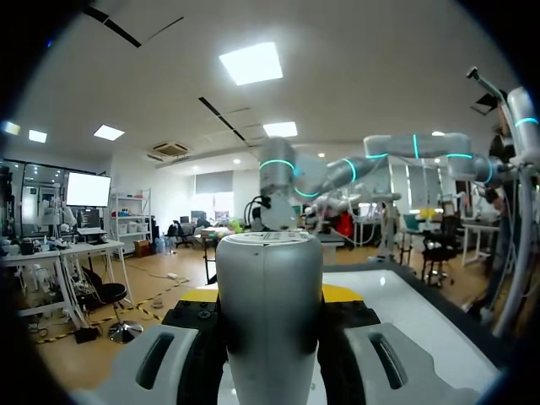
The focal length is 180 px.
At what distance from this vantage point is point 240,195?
5081mm

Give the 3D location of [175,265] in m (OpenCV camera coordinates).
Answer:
(-1.968, 1.132, 3.060)

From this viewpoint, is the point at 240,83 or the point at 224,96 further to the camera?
the point at 224,96

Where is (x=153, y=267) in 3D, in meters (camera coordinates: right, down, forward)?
(-2.320, 1.124, 2.743)

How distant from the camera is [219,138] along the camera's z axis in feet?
11.498

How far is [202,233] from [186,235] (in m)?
3.094

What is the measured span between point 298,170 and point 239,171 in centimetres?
481.7

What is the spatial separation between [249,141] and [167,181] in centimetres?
304.6

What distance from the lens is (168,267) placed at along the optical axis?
2.890 metres

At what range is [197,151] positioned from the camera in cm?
409.2

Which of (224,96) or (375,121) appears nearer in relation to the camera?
(224,96)

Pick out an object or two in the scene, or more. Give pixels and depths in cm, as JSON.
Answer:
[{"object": "probe", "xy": [270, 312], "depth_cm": 6.8}]

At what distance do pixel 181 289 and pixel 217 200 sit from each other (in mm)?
3432

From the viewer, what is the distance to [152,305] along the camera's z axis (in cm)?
147.1

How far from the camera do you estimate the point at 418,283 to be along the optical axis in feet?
1.458

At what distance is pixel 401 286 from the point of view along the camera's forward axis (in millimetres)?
459

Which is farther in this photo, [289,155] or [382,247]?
[382,247]

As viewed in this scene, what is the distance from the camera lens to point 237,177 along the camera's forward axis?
5.114 metres
